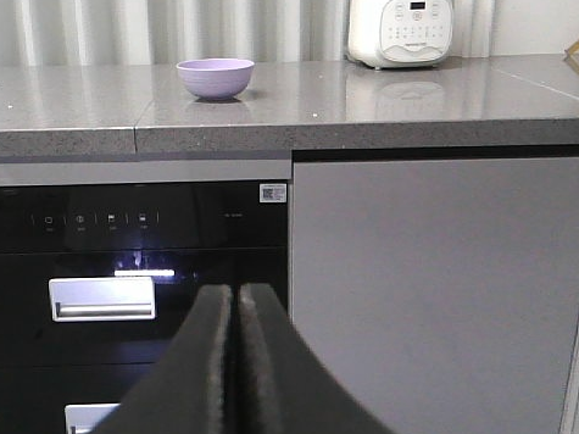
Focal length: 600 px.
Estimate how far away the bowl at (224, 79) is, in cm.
99.1
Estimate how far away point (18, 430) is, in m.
1.038
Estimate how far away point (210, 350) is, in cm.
9.0
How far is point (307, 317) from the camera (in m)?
0.963
